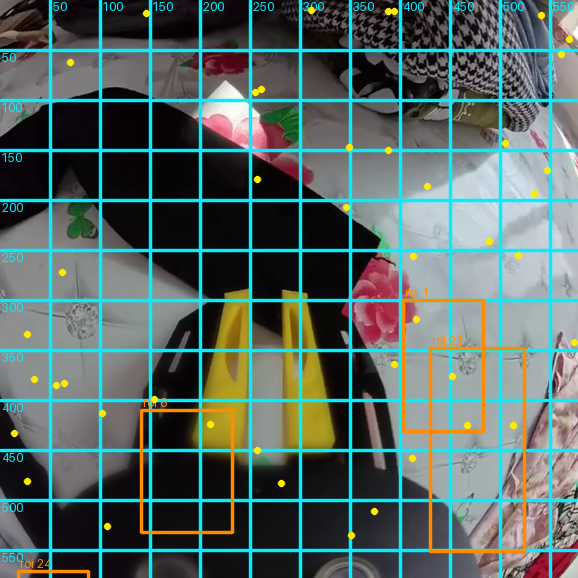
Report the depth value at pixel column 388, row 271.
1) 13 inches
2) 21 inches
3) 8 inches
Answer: 3) 8 inches
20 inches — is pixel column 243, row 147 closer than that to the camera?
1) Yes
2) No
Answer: 1) Yes
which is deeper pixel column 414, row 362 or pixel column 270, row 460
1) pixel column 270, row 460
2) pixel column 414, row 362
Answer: 2) pixel column 414, row 362
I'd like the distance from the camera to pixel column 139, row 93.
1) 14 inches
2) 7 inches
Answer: 2) 7 inches
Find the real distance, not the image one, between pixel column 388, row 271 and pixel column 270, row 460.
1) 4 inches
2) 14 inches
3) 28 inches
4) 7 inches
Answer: 4) 7 inches
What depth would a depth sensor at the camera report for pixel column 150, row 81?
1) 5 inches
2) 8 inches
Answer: 2) 8 inches
